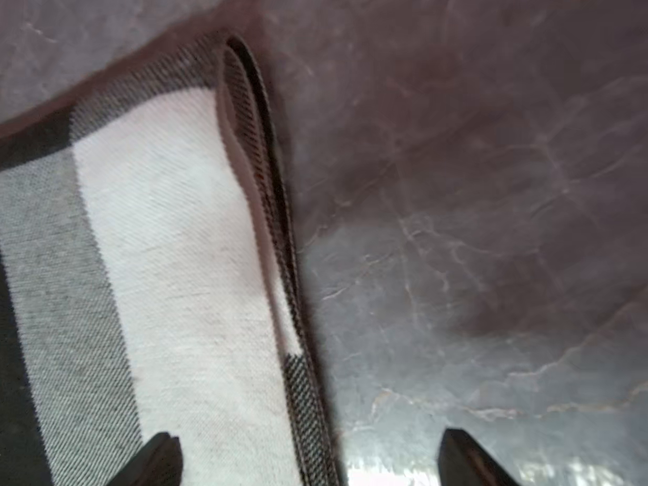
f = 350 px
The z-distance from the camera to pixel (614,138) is 105 mm.
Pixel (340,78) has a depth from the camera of 129 mm.
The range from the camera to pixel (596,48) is 105 mm.
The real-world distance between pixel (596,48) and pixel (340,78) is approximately 75 mm.
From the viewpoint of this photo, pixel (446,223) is 122 mm away.
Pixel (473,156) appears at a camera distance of 118 mm.
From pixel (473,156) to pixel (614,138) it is 36 mm.
